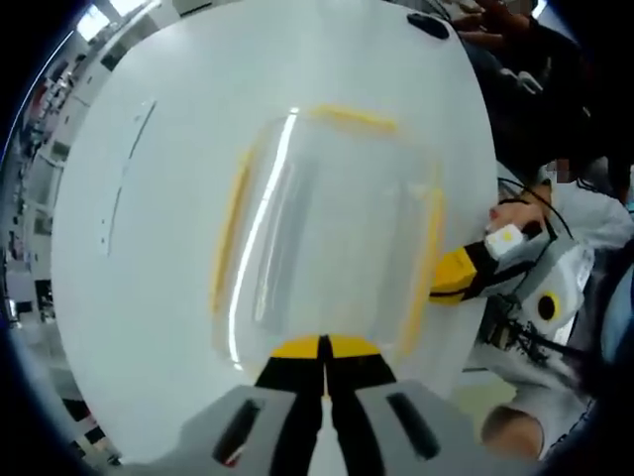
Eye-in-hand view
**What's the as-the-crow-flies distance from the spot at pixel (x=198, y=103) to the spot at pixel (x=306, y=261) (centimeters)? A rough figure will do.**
Roughly 28 centimeters in a straight line.

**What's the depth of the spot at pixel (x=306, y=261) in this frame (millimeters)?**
Approximately 201 millimeters.

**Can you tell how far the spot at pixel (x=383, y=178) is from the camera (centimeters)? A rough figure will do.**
Around 20 centimeters.

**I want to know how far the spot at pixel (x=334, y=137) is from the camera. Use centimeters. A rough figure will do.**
21 centimeters, roughly.

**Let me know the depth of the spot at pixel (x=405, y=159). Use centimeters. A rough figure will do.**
I'd estimate 21 centimeters.

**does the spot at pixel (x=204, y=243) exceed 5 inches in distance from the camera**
Yes

